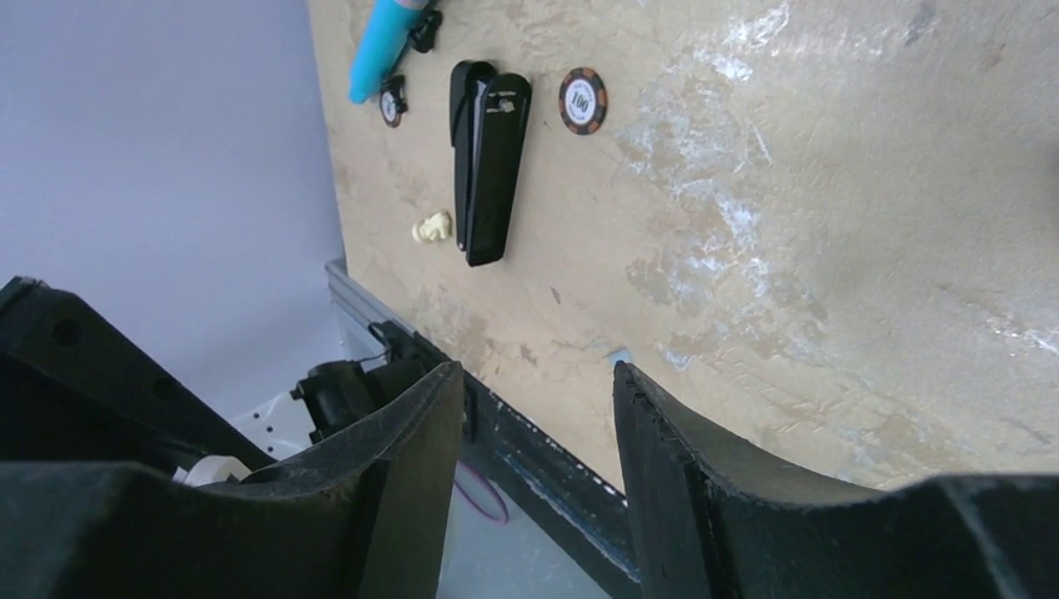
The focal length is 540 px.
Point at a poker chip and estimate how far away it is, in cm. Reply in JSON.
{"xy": [582, 92], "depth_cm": 33.2}
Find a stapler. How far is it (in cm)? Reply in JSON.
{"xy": [491, 94], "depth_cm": 36.1}
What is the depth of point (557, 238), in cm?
39.6
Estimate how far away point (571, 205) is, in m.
0.374
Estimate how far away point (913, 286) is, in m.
0.227
